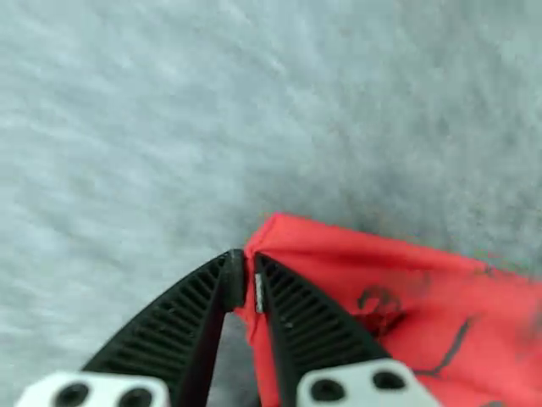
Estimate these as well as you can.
distance camera the red shirt @ (381, 297)
Give it in millimeters. Roughly is fine.
138
Depth to the spot at (379, 173), please. Give it in millimeters. Roughly is fine.
145
Depth of the spot at (119, 112) from the viewer? Give it in millimeters. Roughly is fine.
129
Tell me if the spot at (222, 182) is nearer to the camera than 80 millimeters. Answer yes or no.
no
How far does the spot at (483, 97) lie from the point of view of this shot? Give it in millimeters. Roughly is fine.
137
Compute the depth of the spot at (12, 312) in camera coordinates. Give it in millimeters. Roughly is fine.
141
Please tell me the depth of the spot at (126, 91) as seen from the camera. Give it in millimeters. Roughly is fine.
127
